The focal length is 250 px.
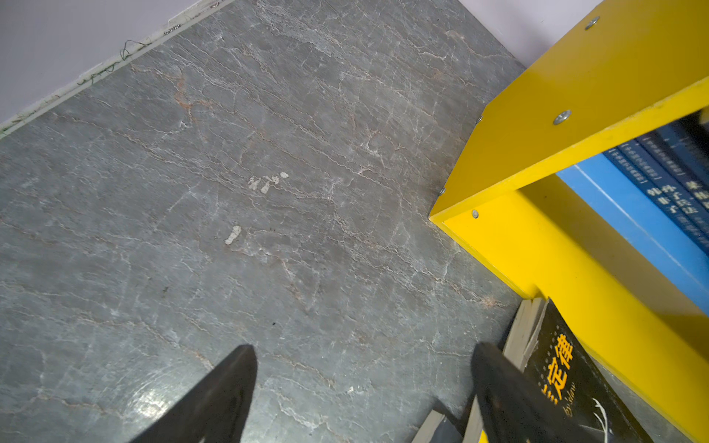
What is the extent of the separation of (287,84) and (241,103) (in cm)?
5.3

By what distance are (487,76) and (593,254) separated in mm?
279

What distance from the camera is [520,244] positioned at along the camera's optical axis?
30.2 cm

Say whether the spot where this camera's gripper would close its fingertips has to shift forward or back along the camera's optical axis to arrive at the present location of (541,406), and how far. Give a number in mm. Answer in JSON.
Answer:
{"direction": "back", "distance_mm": 30}

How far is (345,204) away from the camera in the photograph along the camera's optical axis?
256 millimetres

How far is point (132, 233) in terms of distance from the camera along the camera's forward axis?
0.642 feet

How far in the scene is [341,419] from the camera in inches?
8.20

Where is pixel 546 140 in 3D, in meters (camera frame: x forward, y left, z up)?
(0.172, -0.129, 0.050)

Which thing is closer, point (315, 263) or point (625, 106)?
point (625, 106)

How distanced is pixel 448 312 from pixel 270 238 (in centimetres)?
19.4

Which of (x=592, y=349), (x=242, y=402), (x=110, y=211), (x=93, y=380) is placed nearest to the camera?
(x=242, y=402)

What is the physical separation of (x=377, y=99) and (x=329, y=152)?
9.5cm

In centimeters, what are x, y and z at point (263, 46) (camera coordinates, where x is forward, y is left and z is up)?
(27.2, 10.5, 17.5)

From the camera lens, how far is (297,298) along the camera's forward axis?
0.724 ft

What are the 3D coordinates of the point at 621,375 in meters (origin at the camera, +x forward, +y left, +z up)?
(0.309, -0.326, -0.183)

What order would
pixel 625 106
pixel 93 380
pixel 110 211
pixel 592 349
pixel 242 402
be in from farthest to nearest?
pixel 592 349 → pixel 110 211 → pixel 93 380 → pixel 625 106 → pixel 242 402

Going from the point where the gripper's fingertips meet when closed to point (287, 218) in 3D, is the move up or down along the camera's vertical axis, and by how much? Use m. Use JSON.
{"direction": "up", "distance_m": 0.051}

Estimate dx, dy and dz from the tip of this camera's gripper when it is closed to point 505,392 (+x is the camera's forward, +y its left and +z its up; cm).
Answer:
(-2.1, -4.4, 0.3)

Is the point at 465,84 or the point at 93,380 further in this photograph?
the point at 465,84

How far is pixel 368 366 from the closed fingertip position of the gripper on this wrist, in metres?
0.15

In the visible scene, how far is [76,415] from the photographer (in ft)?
0.53

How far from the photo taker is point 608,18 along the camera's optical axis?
20.1cm

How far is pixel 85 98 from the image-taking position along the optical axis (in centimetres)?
20.8

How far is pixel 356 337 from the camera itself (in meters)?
0.23

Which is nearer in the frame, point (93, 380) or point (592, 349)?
point (93, 380)

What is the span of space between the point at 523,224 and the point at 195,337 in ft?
1.18

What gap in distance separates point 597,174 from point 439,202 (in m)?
0.14
